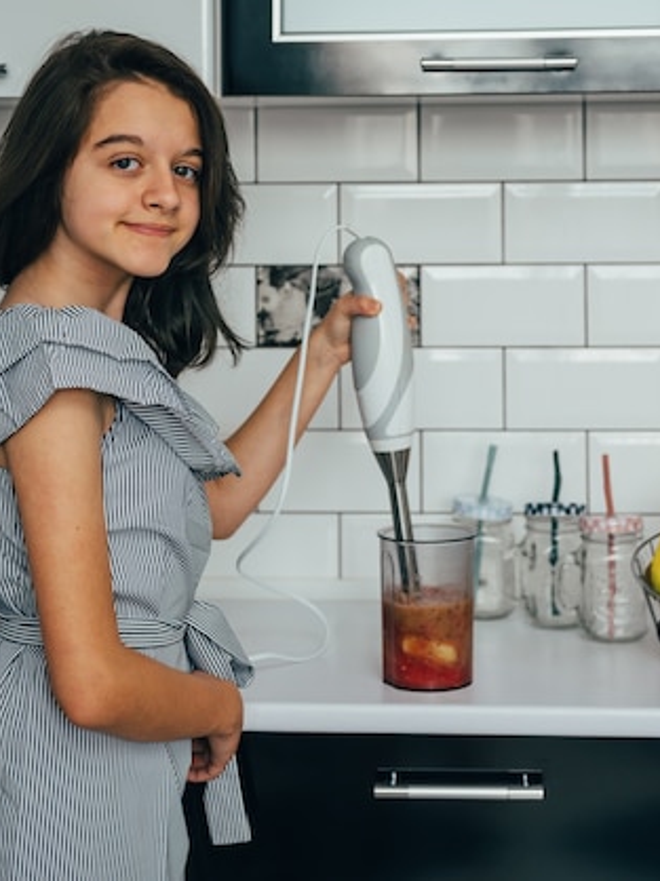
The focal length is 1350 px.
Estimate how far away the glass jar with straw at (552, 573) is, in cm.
168.4
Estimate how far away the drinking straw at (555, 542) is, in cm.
168.2
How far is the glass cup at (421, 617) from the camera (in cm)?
137.0
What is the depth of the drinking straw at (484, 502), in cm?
173.9
